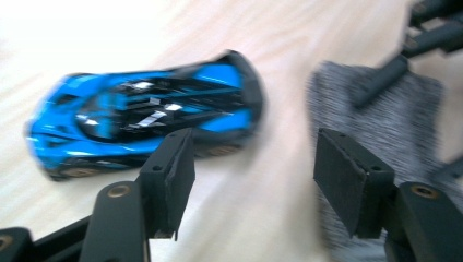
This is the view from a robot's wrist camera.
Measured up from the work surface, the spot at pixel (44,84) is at zero centimetres.
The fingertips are six centimetres off the work surface.
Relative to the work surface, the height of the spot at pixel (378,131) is three centimetres.
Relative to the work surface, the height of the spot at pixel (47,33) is zero centimetres.
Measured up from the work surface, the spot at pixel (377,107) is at three centimetres.
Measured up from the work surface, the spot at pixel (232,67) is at three centimetres.
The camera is sixteen centimetres above the work surface.
